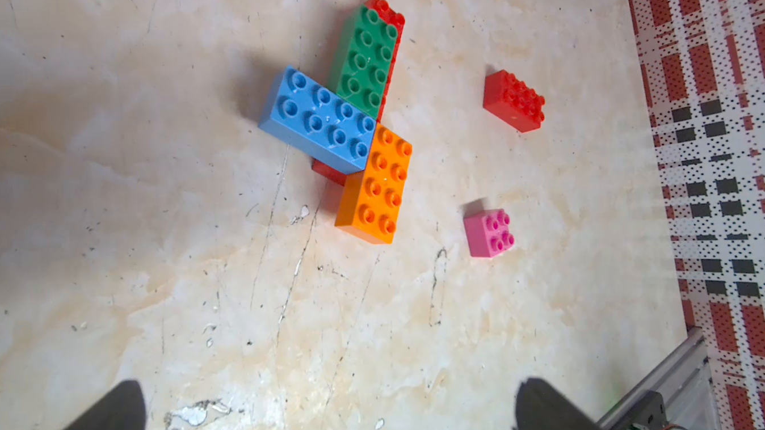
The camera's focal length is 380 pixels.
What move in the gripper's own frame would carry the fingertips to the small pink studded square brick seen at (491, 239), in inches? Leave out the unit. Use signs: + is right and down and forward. 5.2, 3.5, 7.7
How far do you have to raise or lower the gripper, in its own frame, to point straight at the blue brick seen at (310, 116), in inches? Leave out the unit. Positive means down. -1.0
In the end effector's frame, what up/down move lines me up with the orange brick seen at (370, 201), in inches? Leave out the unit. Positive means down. 0.9
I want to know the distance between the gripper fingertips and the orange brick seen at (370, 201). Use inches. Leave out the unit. 5.5
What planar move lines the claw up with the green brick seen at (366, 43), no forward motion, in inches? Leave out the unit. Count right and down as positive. 0.9, -2.1
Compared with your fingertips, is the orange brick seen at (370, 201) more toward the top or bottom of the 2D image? Top.
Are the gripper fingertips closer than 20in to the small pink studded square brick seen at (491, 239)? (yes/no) Yes.
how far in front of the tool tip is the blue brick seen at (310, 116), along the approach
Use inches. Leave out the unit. 5.4
